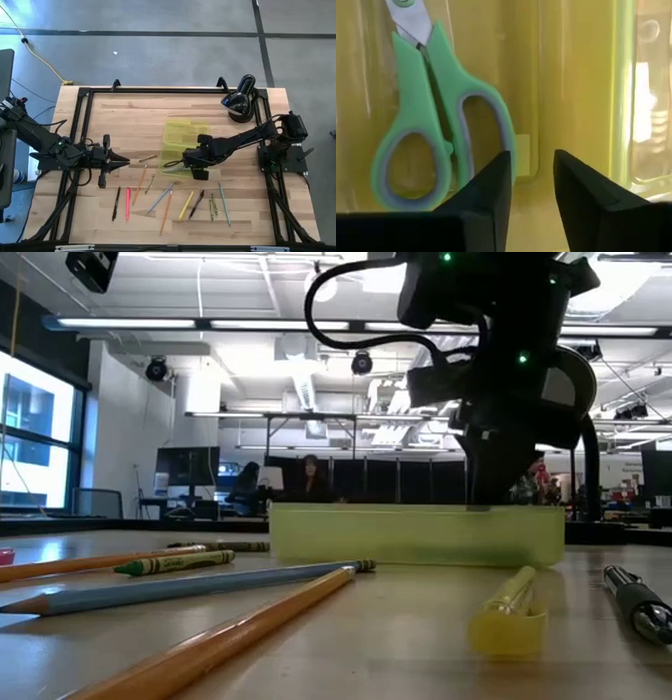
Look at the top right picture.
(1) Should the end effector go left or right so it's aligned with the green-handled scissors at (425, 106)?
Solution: left
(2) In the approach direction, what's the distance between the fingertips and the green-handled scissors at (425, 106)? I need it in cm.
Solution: 2.4 cm
